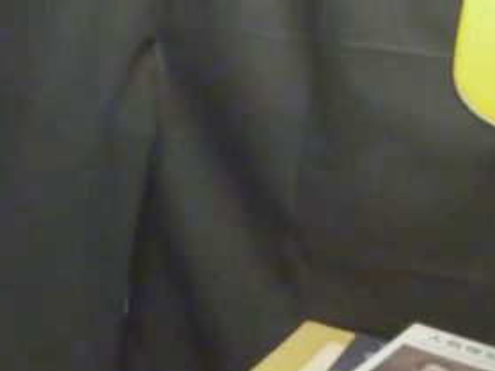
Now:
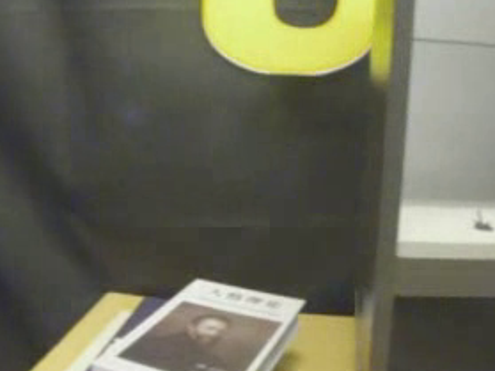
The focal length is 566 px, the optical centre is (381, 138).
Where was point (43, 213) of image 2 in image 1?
[260, 238]
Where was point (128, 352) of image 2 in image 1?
out of view
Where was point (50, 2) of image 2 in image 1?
[297, 33]
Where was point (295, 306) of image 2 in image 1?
out of view
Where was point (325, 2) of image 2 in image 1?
out of view
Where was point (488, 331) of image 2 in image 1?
out of view
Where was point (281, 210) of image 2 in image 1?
out of view
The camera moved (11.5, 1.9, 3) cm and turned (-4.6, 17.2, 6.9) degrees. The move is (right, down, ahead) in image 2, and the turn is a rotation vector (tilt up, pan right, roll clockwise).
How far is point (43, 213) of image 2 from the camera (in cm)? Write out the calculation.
In image 1: (260, 238)
Lens distortion: too large to triangulate
Depth ≈ 86.3 cm
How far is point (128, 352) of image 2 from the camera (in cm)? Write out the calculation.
In image 1: out of view, so can't triangulate
Depth ≈ 56.1 cm
